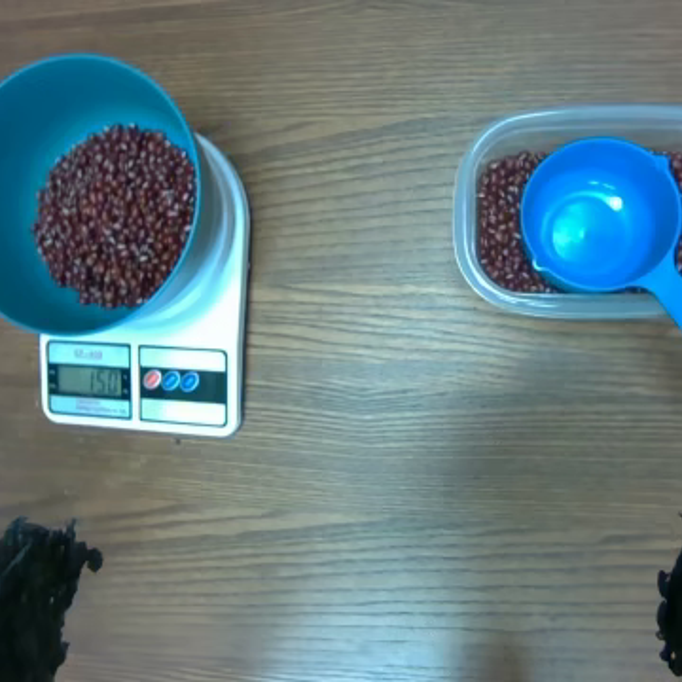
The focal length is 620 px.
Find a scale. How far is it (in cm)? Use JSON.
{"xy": [148, 376], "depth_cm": 44.0}
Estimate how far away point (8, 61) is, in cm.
48.6
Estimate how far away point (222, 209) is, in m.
0.41
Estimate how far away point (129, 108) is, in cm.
40.5
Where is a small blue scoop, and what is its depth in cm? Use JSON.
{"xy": [599, 199], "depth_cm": 38.7}
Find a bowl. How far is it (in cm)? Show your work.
Location: (76, 93)
Opposite edges: (74, 55), (74, 334)
Span in pixels = 334 - 55 = 279 px
Actual span ≈ 16.8 cm
Depth = focal length · actual span / span in pixels = 620 · 16.8 / 279 = 37.3 cm
